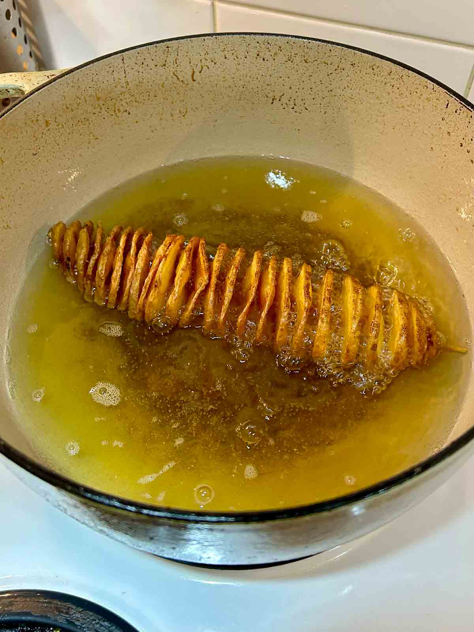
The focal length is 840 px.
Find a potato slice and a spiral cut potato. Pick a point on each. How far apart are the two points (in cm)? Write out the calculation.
Potato slice: at (283, 303), depth: about 41.1 cm
Spiral cut potato: at (250, 300), depth: about 41.6 cm
Difference across the image: about 1.6 cm
Depth difference = 41.6 - 41.1 = 0.5 cm
Distance = sqrt(difference across the image^2 + depth difference^2) = sqrt(1.6^2 + 0.5^2) = 1.7 cm
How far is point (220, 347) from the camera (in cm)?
43.7
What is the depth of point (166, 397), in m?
0.422
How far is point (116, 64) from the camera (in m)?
0.456
